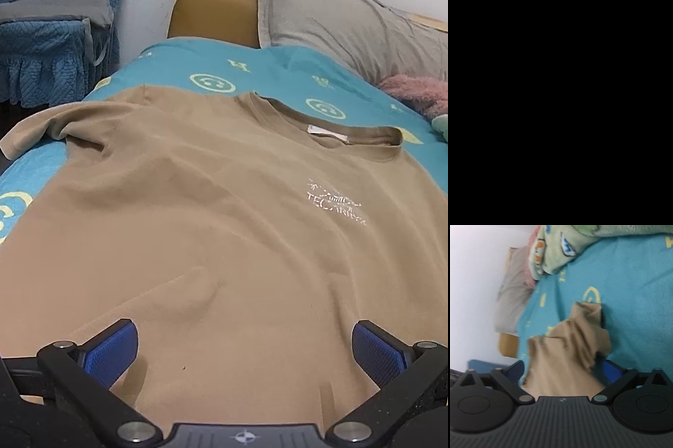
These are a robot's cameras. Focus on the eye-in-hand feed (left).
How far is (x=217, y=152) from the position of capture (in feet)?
1.091

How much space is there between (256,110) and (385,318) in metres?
0.316

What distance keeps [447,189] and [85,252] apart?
50.9 centimetres

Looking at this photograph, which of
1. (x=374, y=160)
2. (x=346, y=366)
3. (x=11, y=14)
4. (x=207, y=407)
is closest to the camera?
(x=207, y=407)

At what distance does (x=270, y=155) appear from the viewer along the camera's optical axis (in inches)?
14.53

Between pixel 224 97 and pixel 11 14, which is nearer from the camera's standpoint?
pixel 224 97

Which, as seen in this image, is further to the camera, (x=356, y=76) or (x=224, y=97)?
(x=356, y=76)

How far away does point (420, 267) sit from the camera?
0.280m

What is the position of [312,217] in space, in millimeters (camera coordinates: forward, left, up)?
(297, -72, 5)

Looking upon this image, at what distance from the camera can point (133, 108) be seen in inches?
13.11

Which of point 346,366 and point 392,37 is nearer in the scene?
point 346,366

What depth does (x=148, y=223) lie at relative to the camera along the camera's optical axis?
0.259 m

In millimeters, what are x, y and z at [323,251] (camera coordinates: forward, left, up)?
(276, -76, -21)

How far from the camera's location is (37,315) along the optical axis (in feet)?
0.601

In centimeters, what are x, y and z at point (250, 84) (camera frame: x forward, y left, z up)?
(61.1, -4.4, 24.3)

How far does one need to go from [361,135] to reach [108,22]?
712 mm

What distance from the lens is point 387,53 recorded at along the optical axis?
32.66 inches

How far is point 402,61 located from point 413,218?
72.4cm

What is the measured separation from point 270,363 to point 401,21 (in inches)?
40.19

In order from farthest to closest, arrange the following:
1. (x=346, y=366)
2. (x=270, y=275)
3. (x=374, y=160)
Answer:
(x=374, y=160) > (x=270, y=275) > (x=346, y=366)

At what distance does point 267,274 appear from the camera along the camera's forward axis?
251 millimetres

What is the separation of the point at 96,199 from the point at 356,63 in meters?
0.810

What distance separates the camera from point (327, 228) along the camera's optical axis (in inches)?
11.56
